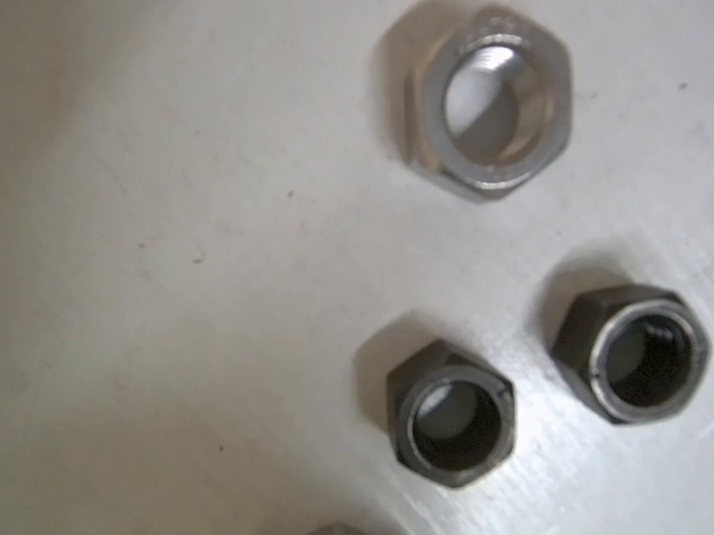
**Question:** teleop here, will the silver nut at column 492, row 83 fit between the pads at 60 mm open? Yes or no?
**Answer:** yes

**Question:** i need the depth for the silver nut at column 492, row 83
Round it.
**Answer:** Somewhere near 0.08 m.

